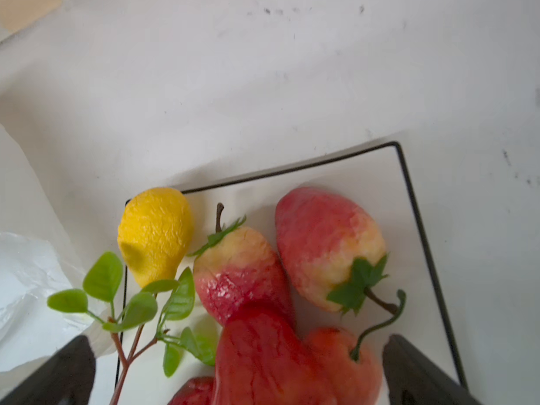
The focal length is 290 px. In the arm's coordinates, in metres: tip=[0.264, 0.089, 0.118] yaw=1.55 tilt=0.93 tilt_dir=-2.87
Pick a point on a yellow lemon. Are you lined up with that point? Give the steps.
Yellow lemon: at (154, 234)
Going straight down, the gripper lands at: (268, 342)
Offset right in the image ≈ -0.076 m
Offset up in the image ≈ 0.057 m
Image right, in the arm's axes = (cos(yaw), sin(yaw)) = (cos(1.55), sin(1.55)) = (0.021, 1.000)
Image up, in the arm's axes = (-sin(yaw), cos(yaw)) = (-1.000, 0.021)
Move = offset right * image right + offset up * image up = -0.076 * (0.021, 1.000) + 0.057 * (-1.000, 0.021) = (-0.059, -0.075) m
New position = tip + move = (0.264, 0.089) + (-0.059, -0.075) = (0.205, 0.014) m
Distance to move = sqrt((-0.059)^2 + (-0.075)^2) = 0.095 m
Lined up (within 0.02 m)? 0.095 >= 0.02, so no
